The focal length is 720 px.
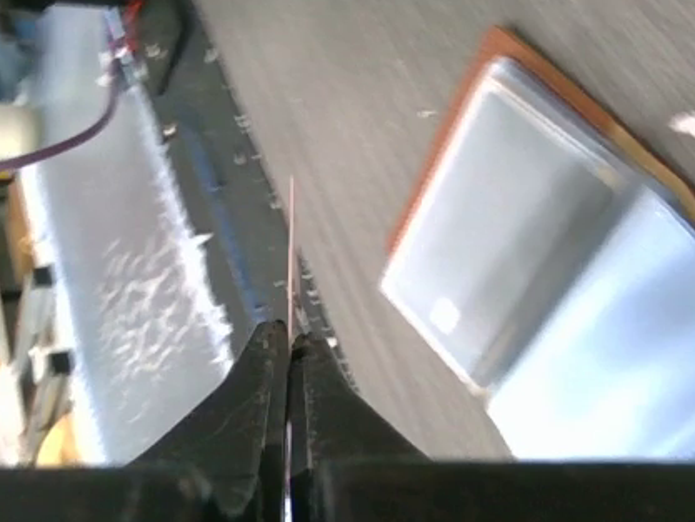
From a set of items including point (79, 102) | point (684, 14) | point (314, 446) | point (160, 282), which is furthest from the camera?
point (79, 102)

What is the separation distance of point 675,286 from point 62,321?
77.4 cm

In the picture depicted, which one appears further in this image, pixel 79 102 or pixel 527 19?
pixel 79 102

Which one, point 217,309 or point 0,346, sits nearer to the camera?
point 217,309

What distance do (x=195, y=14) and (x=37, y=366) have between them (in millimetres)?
600

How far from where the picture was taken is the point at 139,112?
0.539 m

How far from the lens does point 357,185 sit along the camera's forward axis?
1.046 ft

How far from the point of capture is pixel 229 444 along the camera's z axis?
0.084 m

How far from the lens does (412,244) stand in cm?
26.0

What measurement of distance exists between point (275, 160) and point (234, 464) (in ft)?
1.015

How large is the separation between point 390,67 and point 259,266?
0.153m

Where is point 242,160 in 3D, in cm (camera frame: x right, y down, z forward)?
(-6.0, -5.7, 40.7)

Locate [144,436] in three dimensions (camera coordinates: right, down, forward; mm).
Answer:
(-174, 149, 606)

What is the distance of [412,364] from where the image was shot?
0.298m

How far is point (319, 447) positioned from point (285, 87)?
302 millimetres

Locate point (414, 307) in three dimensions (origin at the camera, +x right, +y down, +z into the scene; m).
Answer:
(0.024, 0.017, 0.265)

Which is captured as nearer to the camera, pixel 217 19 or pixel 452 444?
pixel 452 444

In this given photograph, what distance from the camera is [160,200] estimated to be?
20.42 inches

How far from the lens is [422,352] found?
0.293m

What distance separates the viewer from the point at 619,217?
200 mm

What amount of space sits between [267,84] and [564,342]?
0.743 ft

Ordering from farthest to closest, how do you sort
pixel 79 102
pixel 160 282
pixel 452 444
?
1. pixel 79 102
2. pixel 160 282
3. pixel 452 444

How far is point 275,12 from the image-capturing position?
1.189ft
